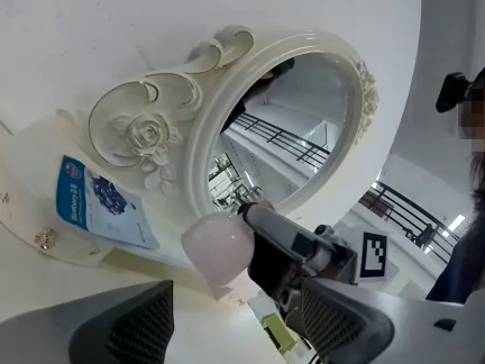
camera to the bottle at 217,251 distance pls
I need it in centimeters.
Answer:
15.8
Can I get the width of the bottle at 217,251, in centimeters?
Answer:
6.9
